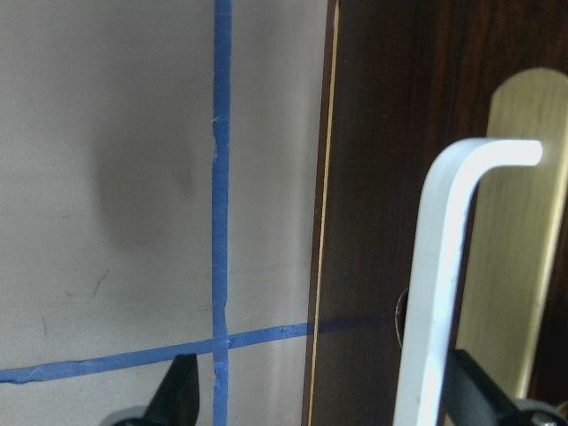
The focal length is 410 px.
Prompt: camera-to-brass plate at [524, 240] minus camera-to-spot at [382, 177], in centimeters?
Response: -8.2

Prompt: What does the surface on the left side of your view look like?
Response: It is a plain, pale grey surface with strips of blue tape across it.

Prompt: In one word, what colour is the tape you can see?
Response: Blue

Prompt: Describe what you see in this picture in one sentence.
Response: A white bent handle stands in front of a brass-coloured plate on a dark wooden panel, beside a pale grey surface marked with blue tape, with black gripper fingers at the bottom edge.

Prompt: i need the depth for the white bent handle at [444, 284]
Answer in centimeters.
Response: 11.9

